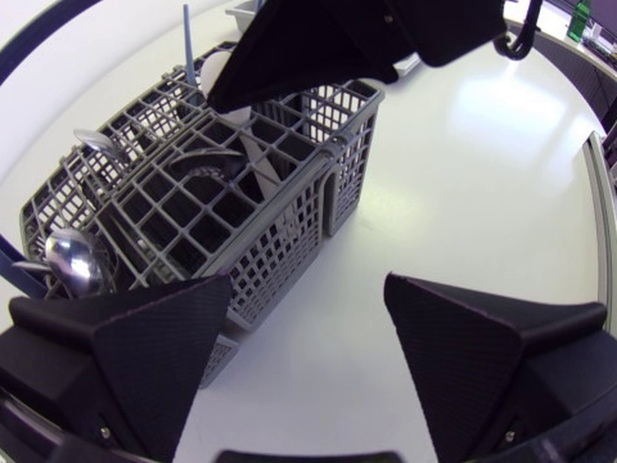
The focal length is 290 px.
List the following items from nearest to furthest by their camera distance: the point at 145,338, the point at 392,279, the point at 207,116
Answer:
the point at 145,338
the point at 392,279
the point at 207,116

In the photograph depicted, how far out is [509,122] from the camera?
1.047 ft

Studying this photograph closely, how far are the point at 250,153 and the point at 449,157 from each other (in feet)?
0.776

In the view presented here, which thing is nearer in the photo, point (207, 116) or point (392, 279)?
point (392, 279)

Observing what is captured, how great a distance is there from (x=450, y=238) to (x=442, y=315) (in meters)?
0.199

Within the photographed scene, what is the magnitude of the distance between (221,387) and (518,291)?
0.262 meters

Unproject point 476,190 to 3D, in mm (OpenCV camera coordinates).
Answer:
(174, -39, 265)

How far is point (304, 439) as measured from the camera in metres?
0.170

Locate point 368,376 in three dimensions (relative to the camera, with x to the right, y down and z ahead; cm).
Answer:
(4.3, 10.6, 19.1)

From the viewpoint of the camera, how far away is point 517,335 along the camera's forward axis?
0.129ft

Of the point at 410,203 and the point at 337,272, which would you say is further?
the point at 410,203

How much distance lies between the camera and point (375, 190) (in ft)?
0.877

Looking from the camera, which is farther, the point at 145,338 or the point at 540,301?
the point at 540,301

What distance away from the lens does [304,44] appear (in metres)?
0.090

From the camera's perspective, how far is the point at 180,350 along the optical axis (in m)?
0.068

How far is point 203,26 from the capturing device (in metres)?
0.496

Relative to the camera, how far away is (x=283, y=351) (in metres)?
0.203

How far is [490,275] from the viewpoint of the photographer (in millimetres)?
221

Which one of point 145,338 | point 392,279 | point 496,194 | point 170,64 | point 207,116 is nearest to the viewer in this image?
point 145,338

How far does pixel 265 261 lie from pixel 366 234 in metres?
0.119

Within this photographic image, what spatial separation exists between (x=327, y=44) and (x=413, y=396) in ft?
0.731

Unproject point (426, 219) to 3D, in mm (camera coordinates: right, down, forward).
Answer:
(107, -10, 251)

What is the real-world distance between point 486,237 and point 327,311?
0.540 ft
